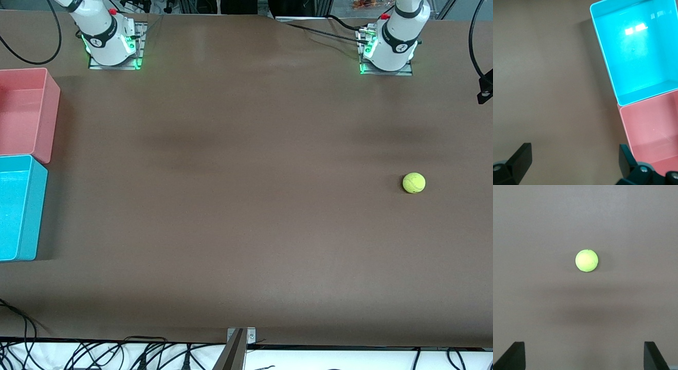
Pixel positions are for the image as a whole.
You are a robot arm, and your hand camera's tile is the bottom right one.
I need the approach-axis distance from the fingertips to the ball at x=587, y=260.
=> 41.1 centimetres
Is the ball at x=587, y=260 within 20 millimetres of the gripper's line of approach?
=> no
